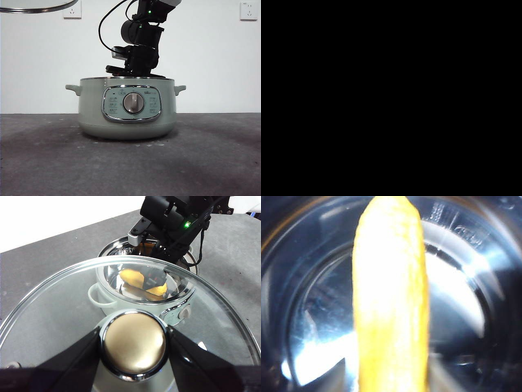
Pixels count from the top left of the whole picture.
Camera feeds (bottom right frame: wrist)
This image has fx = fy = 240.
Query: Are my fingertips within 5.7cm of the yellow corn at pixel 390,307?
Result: yes
